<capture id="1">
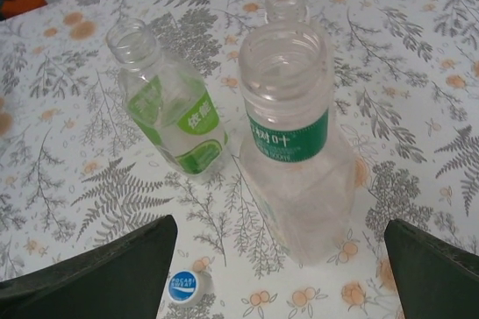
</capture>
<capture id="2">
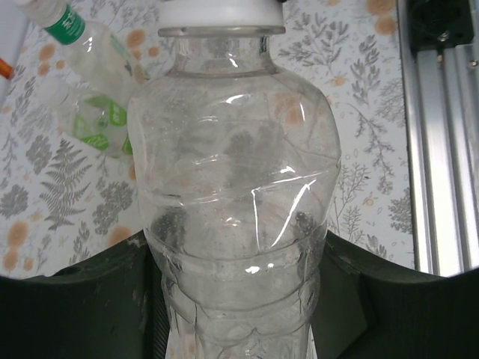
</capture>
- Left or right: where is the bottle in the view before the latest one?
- Left
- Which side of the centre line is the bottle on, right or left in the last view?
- Left
